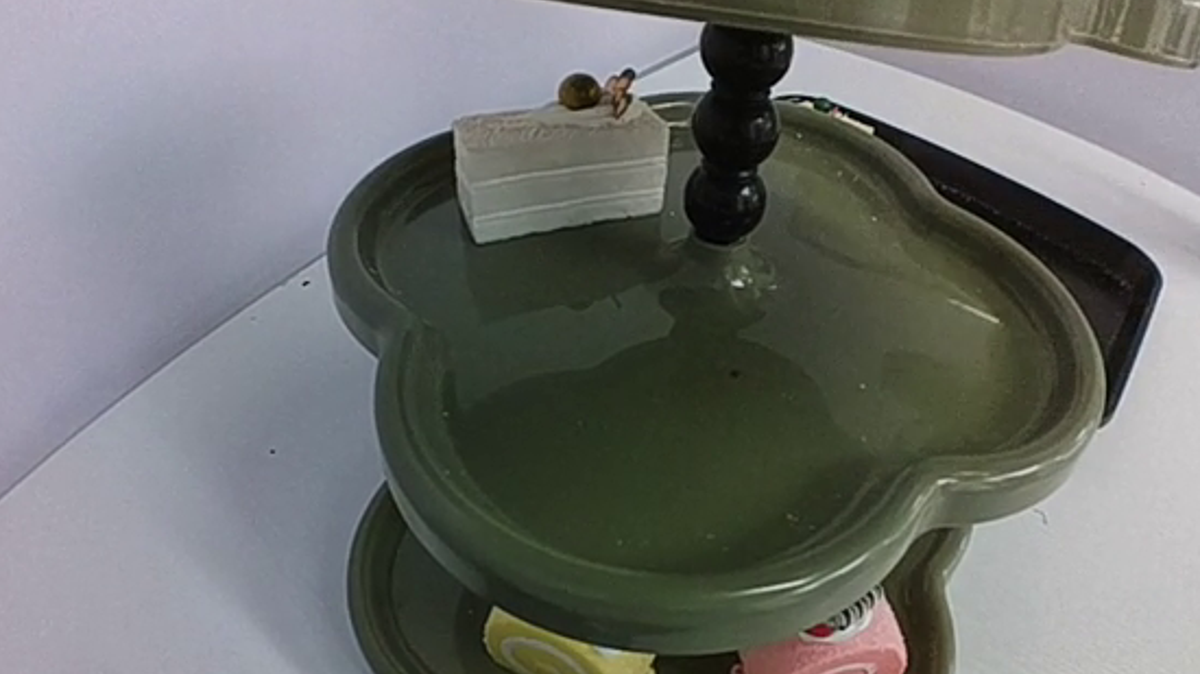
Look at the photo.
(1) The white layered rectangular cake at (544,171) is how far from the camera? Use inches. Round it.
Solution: Maybe 9 inches.
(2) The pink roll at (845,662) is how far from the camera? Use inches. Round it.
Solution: Maybe 9 inches.
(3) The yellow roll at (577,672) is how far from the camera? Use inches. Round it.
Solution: Maybe 10 inches.
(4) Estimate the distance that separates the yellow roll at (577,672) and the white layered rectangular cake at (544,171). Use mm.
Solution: Best guess: 167 millimeters.
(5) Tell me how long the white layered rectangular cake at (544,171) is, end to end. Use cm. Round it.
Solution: Around 7 centimeters, longest side.
